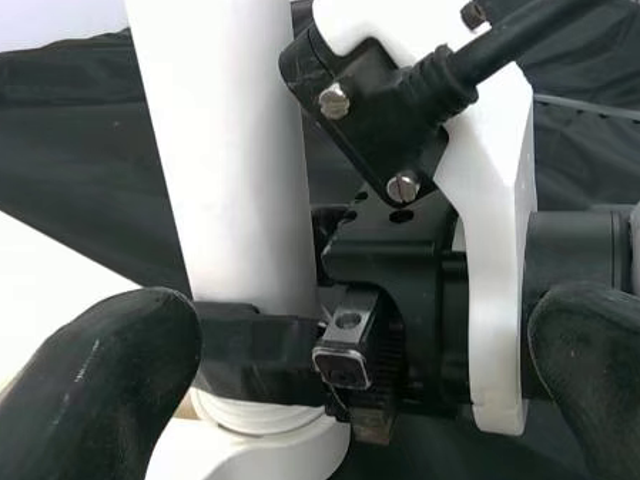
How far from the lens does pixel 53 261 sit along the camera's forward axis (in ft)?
0.810

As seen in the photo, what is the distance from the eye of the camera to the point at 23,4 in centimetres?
51.4

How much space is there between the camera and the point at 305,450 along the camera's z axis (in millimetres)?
180

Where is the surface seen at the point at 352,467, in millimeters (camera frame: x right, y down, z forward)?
(11, 77, 194)

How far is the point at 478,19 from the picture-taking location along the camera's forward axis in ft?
0.370

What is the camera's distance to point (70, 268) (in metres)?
0.242

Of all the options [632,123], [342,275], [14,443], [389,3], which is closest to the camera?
[14,443]

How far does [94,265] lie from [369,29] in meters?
0.181

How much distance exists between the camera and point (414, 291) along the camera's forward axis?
128 millimetres

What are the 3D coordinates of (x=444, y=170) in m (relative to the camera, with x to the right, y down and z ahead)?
(0.023, -0.013, 0.110)

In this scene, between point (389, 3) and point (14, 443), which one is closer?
point (14, 443)

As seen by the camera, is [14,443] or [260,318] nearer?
[14,443]

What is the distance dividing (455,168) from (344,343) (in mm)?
43

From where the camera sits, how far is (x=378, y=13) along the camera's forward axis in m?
0.102

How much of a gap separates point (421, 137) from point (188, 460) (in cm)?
12.4

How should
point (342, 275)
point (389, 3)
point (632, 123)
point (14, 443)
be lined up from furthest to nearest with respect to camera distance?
1. point (632, 123)
2. point (342, 275)
3. point (389, 3)
4. point (14, 443)

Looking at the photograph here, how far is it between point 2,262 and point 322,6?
210 mm

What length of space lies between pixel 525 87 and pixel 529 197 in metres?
0.024

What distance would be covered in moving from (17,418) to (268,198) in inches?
3.73

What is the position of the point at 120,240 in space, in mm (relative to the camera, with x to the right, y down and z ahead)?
(-101, 0, 293)

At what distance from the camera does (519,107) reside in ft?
0.381

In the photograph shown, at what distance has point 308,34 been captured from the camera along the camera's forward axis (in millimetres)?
109

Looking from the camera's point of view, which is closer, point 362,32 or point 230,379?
point 362,32
